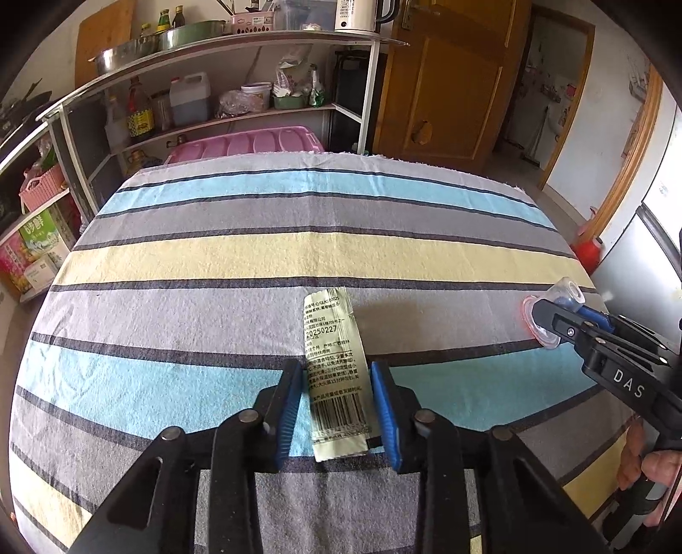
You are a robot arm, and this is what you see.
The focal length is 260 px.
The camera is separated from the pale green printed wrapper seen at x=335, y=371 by 11.3 cm.
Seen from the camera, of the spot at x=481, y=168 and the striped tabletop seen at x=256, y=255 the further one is the spot at x=481, y=168.
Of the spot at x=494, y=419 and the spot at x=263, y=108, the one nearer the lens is the spot at x=494, y=419.
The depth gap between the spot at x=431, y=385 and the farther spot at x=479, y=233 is 8.6 cm.
